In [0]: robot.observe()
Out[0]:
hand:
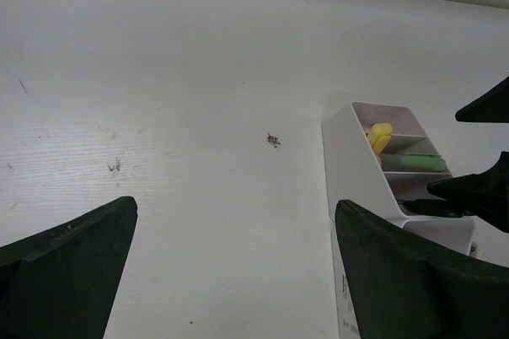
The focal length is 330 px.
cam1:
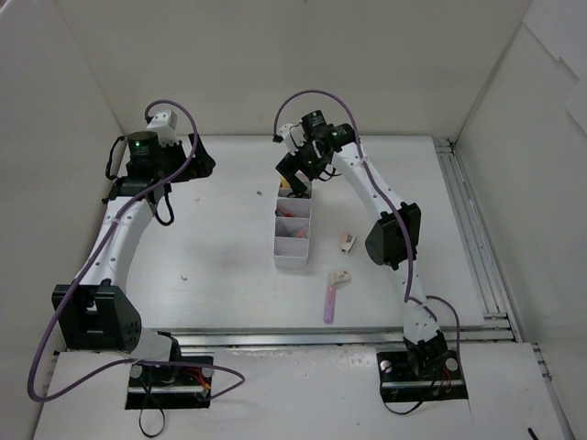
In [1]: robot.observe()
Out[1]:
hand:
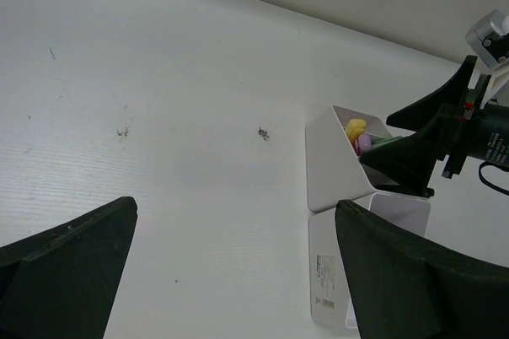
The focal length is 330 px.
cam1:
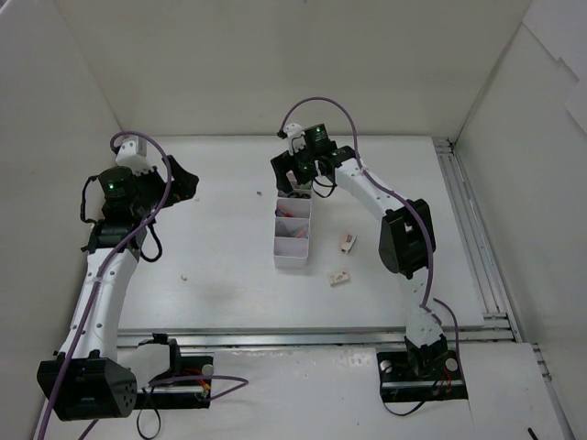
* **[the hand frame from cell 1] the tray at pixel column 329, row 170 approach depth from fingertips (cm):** 20
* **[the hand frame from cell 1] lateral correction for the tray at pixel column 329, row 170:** right
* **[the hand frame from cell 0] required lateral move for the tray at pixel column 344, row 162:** right
